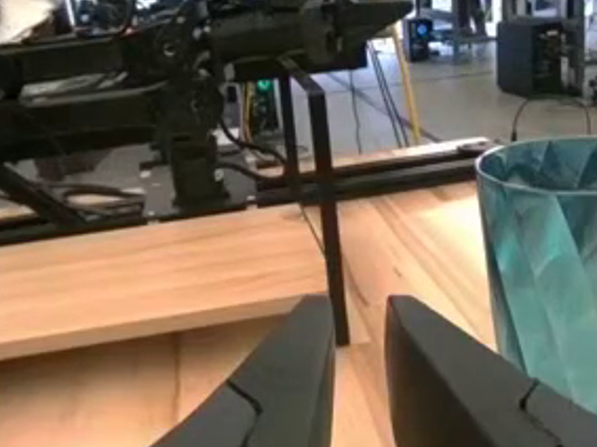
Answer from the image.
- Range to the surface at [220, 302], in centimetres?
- 46.3 centimetres
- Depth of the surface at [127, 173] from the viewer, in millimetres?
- 833 millimetres
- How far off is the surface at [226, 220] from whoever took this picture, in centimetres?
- 62.6 centimetres
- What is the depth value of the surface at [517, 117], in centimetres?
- 429.3 centimetres
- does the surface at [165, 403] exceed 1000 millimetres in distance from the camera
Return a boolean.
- false
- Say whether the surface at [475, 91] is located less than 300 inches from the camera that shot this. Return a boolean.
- true
